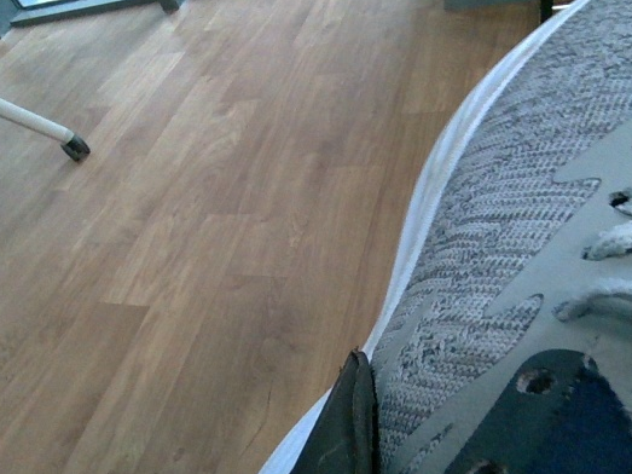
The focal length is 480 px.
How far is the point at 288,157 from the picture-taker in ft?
3.075

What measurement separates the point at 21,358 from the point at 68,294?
0.420 ft

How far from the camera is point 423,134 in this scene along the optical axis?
0.866m

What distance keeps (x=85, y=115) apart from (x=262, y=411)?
3.526ft

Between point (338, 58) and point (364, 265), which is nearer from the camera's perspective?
point (364, 265)

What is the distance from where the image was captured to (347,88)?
3.434 ft

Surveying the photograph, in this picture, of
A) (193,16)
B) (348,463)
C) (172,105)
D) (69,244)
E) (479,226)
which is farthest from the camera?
(193,16)

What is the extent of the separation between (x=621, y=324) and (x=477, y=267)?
0.094 feet

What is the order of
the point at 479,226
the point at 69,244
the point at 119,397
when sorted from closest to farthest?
the point at 479,226, the point at 119,397, the point at 69,244

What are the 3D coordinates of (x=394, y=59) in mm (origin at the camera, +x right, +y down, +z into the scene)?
(172, -386, 1070)

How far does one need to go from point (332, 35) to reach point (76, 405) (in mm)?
1003

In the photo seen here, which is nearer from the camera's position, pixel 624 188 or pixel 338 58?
pixel 624 188

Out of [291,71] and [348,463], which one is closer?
[348,463]

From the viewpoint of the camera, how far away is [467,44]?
1.033 meters

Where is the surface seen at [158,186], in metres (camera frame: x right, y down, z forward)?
(-0.321, -0.102, 1.001)

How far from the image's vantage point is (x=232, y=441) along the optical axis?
58.2 cm

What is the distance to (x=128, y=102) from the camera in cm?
131.9

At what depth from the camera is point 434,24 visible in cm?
112.6

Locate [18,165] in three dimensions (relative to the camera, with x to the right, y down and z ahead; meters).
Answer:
(-0.764, -0.184, 1.262)

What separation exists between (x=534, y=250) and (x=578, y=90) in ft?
0.168

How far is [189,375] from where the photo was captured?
0.667 m

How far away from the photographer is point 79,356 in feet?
2.474

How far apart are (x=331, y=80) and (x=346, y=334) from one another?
0.657 metres
